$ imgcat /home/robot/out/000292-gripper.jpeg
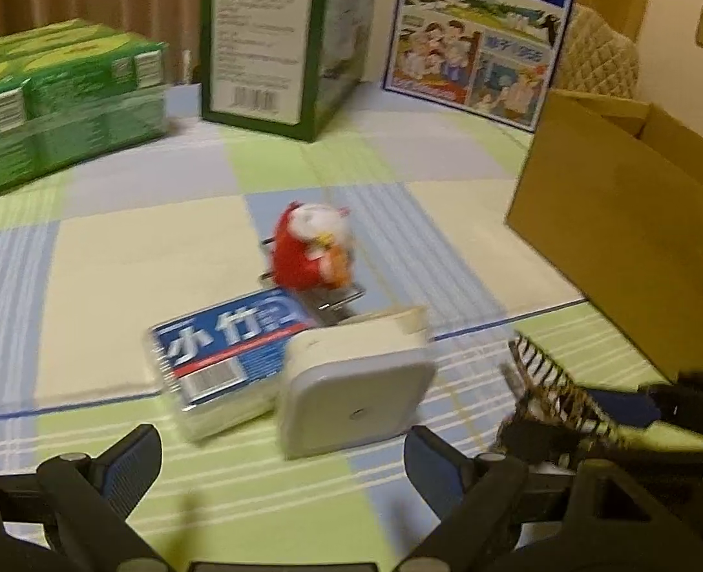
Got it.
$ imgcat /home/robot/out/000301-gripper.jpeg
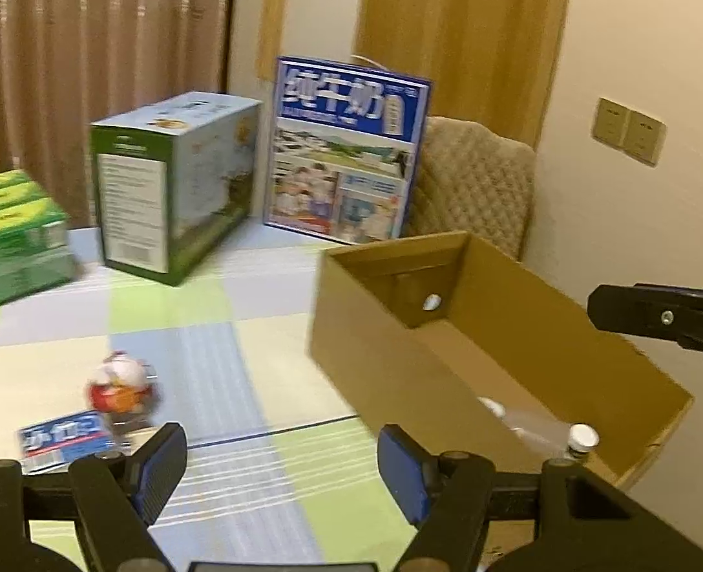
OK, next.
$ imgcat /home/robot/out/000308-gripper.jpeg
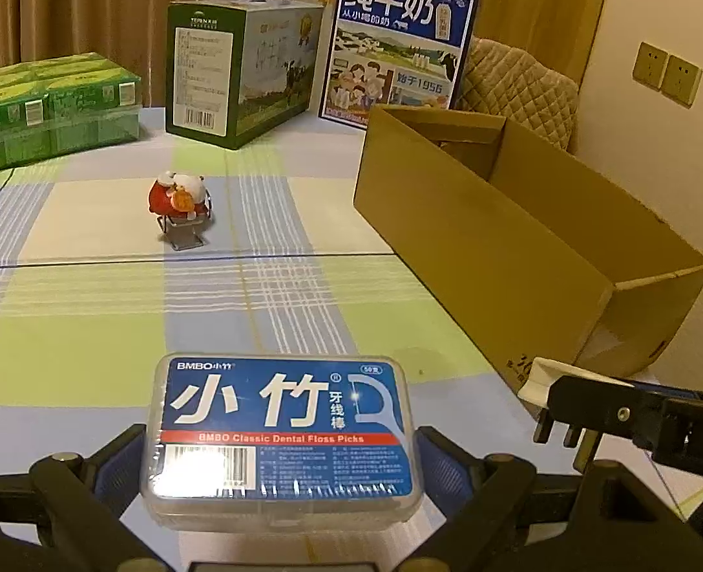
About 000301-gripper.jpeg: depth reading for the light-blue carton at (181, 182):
539 millimeters
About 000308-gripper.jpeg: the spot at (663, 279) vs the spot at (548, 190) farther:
the spot at (548, 190)
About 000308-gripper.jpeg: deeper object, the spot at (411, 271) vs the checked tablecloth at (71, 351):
the spot at (411, 271)
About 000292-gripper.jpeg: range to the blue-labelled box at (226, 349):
218 millimeters
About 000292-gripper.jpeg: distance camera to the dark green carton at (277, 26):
396 millimeters
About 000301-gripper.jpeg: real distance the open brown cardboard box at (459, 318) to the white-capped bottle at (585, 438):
239 millimeters
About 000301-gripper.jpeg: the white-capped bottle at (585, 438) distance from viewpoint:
439 millimeters
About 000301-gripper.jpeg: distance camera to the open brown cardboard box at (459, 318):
625 millimeters
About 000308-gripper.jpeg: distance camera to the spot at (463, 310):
422 millimeters
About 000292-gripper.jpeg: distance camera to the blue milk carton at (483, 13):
541 millimeters
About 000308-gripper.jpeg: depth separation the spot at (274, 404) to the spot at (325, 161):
536 millimeters
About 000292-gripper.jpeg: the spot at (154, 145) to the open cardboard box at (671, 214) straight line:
436 millimeters
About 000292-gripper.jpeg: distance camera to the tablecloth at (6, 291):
253 millimeters
